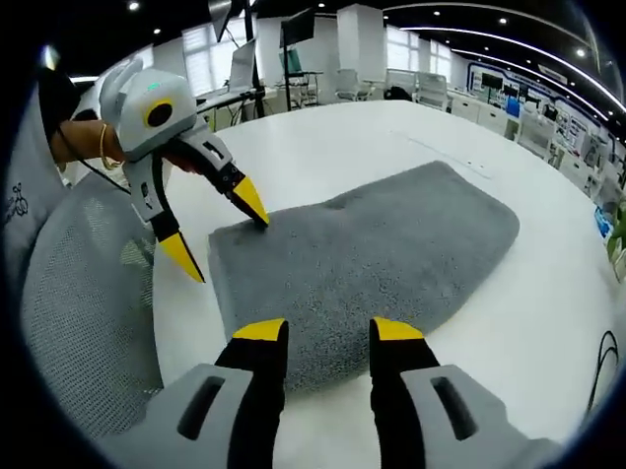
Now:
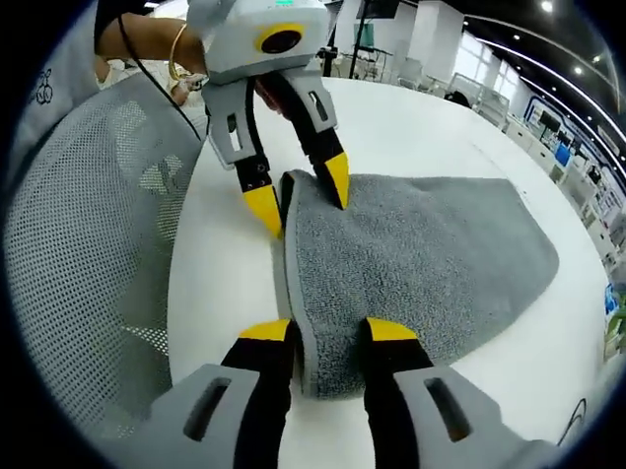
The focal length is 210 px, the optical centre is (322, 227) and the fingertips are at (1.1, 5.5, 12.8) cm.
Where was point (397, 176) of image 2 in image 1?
[313, 203]
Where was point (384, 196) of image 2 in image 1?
[300, 226]
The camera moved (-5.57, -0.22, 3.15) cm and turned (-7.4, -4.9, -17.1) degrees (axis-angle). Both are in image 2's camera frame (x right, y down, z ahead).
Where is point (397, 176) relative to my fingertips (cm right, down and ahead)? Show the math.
Match in image 1: (313, 203)
Lens distortion: too large to triangulate
Depth ≈ 21.1 cm
Right of the camera ≈ 8.1 cm
Down from the camera ≈ -5.5 cm
Offset = (right, down, depth) - fingertips = (8.1, -5.5, 21.1) - (1.1, 5.5, 12.8) = (7.0, -11.0, 8.3) cm
Between the fingers? no
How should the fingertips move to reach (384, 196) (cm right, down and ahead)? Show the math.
Match in image 1: (300, 226)
Lens distortion: small
Corrected for the turn = (300, 226) rotated by (7.4, 4.9, 17.1) degrees = (323, 195)
Shift in x = 323 - 384 = -61 px
Pixels from centre = 323 - 322 = 1 px
Depth = (focal length × move right - pixels from centre × move ahead) / shift = (210 × (-5.57) - 1 × 3.15) / (-61) = (-1169.7 - 3.15) / (-61) = -1172.85 / (-61) = 19.2 cm
Right of the camera ≈ 6.0 cm
Down from the camera ≈ -2.9 cm
Offset = (right, down, depth) - fingertips = (6.0, -2.9, 19.2) - (1.1, 5.5, 12.8) = (4.9, -8.4, 6.4) cm
Between the fingers? no
